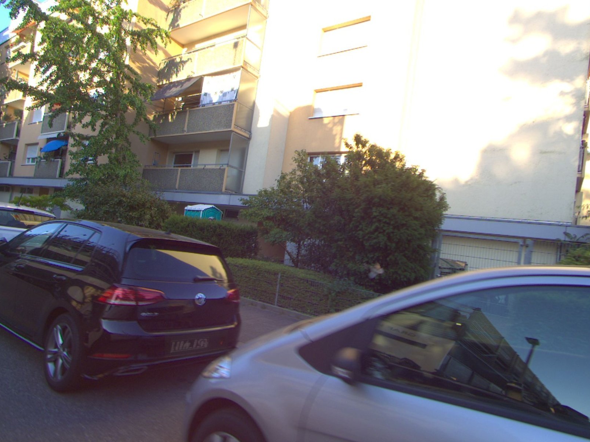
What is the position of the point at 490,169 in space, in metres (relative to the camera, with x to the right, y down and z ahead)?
(6.80, -1.73, 12.57)

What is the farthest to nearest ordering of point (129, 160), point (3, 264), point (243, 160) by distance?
point (243, 160) > point (129, 160) > point (3, 264)

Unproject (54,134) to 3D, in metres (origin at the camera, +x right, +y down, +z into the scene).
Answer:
(-14.18, -4.89, 21.88)

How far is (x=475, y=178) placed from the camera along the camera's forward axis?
12793 mm

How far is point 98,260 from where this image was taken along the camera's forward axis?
10.8 feet

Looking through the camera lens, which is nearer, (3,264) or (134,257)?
(134,257)

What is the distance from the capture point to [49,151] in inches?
822

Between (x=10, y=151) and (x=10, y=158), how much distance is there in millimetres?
657

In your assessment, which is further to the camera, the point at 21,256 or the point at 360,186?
the point at 360,186

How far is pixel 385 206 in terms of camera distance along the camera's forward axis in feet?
22.2

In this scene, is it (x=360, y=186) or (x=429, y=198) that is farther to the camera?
(x=429, y=198)

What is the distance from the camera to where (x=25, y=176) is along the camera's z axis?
80.9ft

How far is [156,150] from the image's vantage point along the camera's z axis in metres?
19.9

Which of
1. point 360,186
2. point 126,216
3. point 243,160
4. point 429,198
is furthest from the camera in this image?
point 243,160

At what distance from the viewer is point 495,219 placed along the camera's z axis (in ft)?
40.3

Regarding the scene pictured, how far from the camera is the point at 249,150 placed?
16695 mm

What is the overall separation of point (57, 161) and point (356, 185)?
20.2 meters

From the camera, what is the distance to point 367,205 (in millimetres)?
6813

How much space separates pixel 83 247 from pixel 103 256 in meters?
0.42

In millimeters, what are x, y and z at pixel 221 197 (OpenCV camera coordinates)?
(-3064, -956, 15345)

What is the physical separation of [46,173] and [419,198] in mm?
22487

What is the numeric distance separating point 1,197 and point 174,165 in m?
16.3

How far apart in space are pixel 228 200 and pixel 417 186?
8.89m
